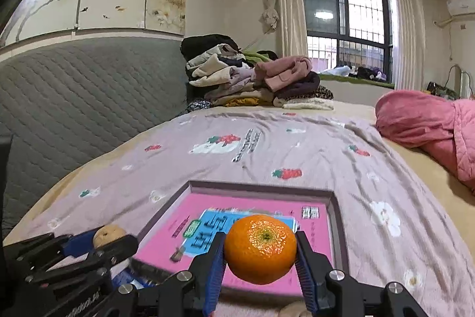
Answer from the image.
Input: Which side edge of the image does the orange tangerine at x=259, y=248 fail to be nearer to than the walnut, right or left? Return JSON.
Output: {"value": "left"}
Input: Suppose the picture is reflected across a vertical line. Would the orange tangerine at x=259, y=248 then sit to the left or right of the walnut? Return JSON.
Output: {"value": "left"}
